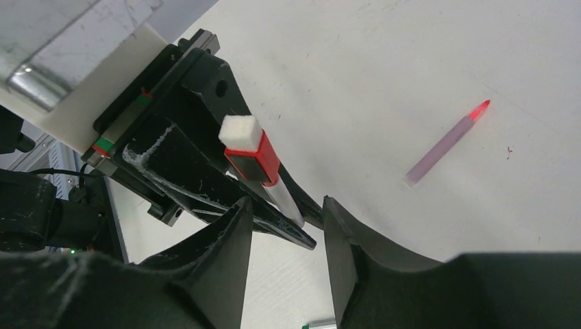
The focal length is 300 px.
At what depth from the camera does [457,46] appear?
0.302 m

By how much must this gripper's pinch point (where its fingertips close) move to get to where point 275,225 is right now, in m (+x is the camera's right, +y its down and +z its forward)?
(-0.007, 0.014, 0.014)

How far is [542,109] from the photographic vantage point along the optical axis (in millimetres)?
252

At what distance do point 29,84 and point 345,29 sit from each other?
1.193 ft

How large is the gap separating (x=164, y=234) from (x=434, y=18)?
1.339 feet

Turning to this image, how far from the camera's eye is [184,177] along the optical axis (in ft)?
0.418

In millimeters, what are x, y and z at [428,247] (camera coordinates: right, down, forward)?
(117, 68, 251)

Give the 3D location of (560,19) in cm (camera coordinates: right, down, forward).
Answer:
(24.8, -13.6, 27.1)

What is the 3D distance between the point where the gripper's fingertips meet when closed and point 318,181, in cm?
16.6

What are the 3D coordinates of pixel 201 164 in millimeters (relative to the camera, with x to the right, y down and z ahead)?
(-40, -1, 132)

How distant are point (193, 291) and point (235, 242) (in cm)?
4.2

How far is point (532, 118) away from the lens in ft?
0.828

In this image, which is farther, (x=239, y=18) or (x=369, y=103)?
(x=239, y=18)

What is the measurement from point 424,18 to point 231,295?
35.7 centimetres

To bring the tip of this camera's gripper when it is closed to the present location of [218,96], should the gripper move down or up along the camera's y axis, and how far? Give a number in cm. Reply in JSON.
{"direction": "up", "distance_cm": 4.9}

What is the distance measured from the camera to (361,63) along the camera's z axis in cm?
34.3

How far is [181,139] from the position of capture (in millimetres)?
120

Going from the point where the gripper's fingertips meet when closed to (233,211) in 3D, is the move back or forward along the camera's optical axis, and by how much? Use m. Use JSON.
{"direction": "back", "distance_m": 0.033}

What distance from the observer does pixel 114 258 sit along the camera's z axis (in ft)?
1.279

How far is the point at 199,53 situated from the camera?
0.127m

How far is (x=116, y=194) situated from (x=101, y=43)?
0.434 m

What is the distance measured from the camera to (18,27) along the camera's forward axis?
0.062 metres

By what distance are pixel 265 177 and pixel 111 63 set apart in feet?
0.236

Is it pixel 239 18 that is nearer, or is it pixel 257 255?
pixel 257 255

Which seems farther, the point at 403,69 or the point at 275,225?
the point at 403,69

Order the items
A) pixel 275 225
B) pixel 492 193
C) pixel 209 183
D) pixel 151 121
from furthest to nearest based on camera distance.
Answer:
pixel 492 193, pixel 275 225, pixel 209 183, pixel 151 121

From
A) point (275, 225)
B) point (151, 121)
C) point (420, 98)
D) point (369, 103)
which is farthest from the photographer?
point (369, 103)
